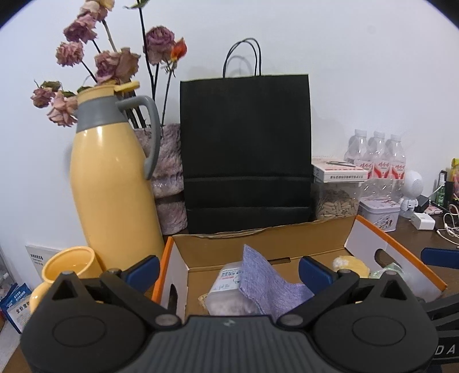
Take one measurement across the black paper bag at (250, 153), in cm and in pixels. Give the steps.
Physical size ≈ 25.2 cm
Edge pixels: (181, 157), (311, 150)
Apparent size = √((311 − 181)² + (157 − 150)²) = 130 px
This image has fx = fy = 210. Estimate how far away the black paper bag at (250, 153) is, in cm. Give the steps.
Depth = focal length × physical size ÷ apparent size = 210 × 25.2 ÷ 130 = 40.7 cm
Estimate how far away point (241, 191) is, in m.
0.423
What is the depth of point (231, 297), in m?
0.222
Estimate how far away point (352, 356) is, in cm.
3.9
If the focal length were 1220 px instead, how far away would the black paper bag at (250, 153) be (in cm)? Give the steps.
Depth = focal length × physical size ÷ apparent size = 1220 × 25.2 ÷ 130 = 236.5 cm
